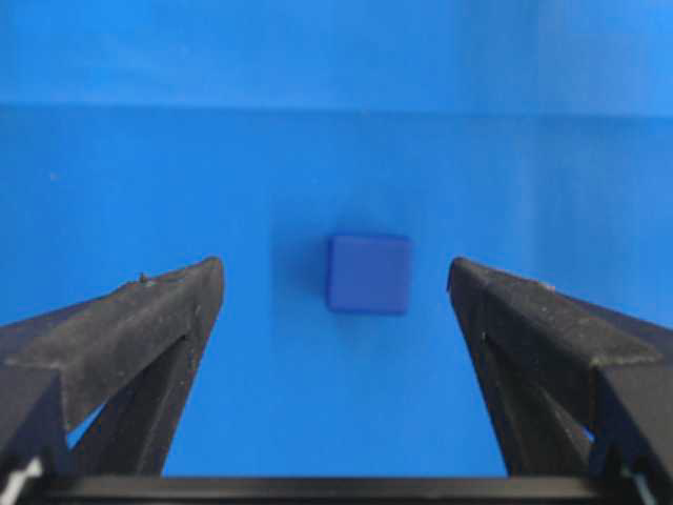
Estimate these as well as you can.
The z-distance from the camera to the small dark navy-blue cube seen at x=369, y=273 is 0.319 meters.
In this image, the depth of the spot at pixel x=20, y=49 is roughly 0.348 meters.
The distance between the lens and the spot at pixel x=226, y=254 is 0.355 meters.
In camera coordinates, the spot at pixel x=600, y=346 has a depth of 0.098 meters.
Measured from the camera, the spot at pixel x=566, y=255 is 0.360 meters away.
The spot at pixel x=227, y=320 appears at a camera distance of 0.357 meters.
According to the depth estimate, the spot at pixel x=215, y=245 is 0.355 meters from the camera.
